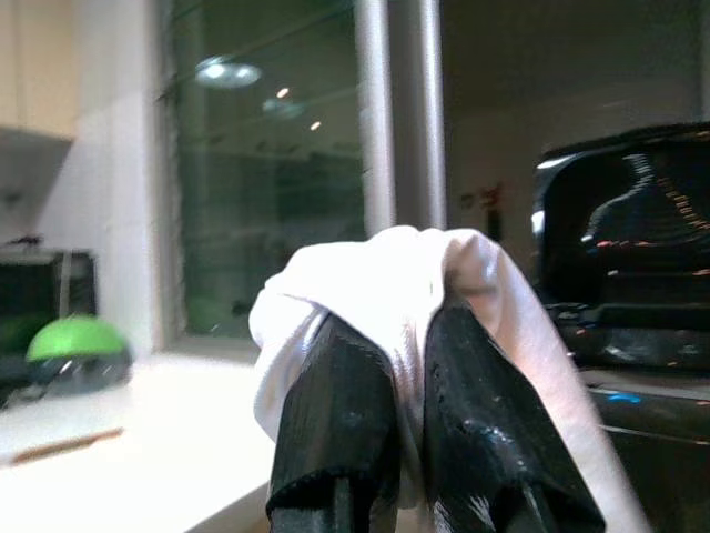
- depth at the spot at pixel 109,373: 977 mm
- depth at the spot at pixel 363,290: 80 mm
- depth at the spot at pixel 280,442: 61 mm
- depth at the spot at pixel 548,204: 1121 mm
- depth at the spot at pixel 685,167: 958 mm
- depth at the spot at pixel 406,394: 67 mm
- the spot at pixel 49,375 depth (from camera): 918 mm
